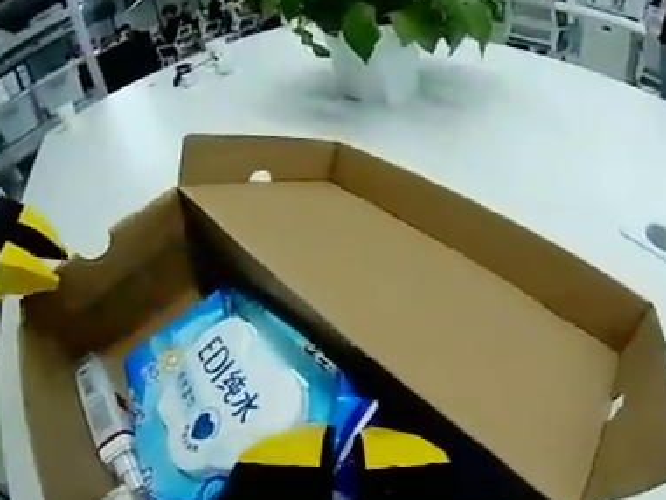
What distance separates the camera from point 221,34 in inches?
197.92

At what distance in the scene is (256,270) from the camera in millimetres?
186

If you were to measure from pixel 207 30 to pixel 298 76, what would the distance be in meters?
5.653

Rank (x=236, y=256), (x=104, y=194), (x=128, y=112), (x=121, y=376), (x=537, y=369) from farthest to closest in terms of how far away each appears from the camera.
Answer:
(x=128, y=112) > (x=104, y=194) > (x=121, y=376) > (x=236, y=256) > (x=537, y=369)

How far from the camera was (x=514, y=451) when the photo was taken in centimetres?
9.5

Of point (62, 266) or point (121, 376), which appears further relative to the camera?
point (121, 376)

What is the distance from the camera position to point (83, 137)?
81.4 cm

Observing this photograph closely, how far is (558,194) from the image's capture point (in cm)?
32.0

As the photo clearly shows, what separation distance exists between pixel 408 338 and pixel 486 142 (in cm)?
35.2

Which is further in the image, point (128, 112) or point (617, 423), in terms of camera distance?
point (128, 112)

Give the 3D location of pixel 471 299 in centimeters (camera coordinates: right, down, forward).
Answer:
(7.8, 2.8, 19.7)

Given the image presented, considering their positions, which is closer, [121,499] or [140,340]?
[121,499]

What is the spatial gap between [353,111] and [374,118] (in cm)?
4.7

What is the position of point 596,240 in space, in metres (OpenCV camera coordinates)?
(0.234, -0.011, 0.267)

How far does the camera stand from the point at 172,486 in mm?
128

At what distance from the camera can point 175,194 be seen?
9.86 inches

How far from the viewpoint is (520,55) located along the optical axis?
736 millimetres

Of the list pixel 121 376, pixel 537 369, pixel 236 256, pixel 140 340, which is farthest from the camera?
pixel 140 340

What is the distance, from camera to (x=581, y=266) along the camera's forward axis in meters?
0.195

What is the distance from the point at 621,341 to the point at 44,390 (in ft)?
1.167

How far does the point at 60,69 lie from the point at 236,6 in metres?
4.720

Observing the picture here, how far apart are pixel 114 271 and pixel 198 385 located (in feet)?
0.421

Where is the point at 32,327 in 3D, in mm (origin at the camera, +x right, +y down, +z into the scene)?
(-209, 51, 188)
